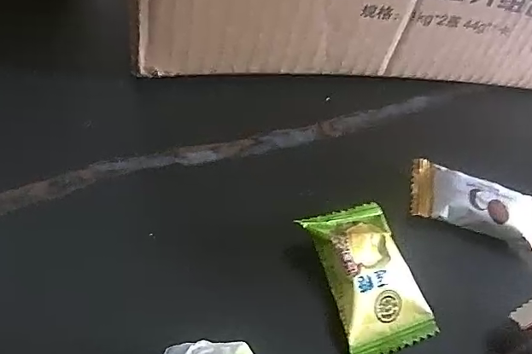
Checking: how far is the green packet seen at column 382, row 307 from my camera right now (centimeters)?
It's 14.4 centimeters away.

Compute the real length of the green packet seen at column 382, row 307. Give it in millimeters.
45 millimeters end to end.

